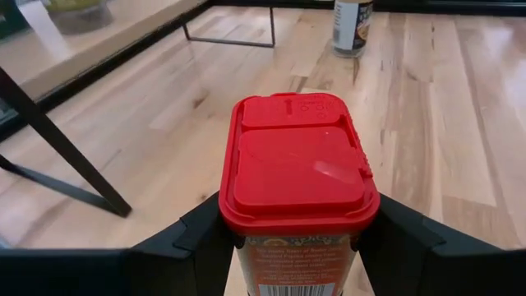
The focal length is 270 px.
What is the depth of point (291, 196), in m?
0.07
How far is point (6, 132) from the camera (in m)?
0.38
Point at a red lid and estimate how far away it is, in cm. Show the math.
Location: (297, 160)
Edge pixels: (224, 164), (367, 164)
Apparent size = 367 - 224 = 143 px
True size ≈ 4.4 cm
Depth = focal length · true size / apparent size = 270 · 4.4 / 143 = 8.3 cm
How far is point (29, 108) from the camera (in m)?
0.16
